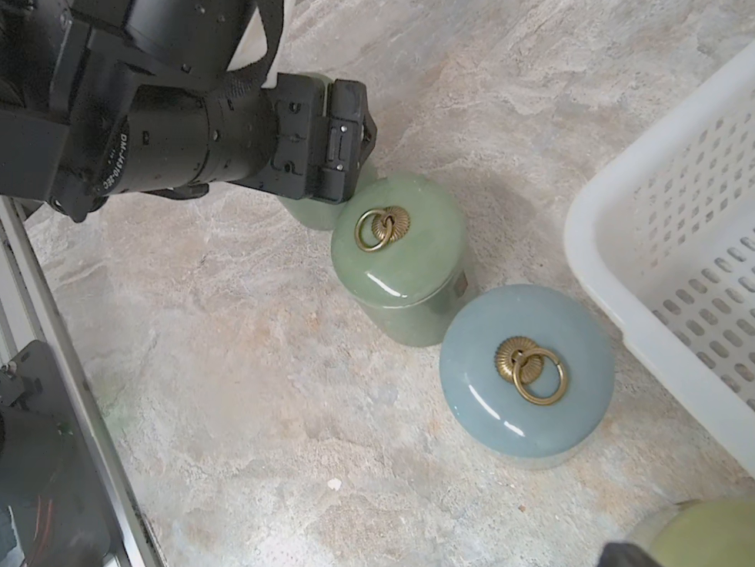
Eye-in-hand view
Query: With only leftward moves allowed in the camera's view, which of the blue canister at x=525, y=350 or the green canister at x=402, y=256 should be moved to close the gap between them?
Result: The blue canister
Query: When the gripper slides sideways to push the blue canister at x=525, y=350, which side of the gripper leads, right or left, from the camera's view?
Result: Right
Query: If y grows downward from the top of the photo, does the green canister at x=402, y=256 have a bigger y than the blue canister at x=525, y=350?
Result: No
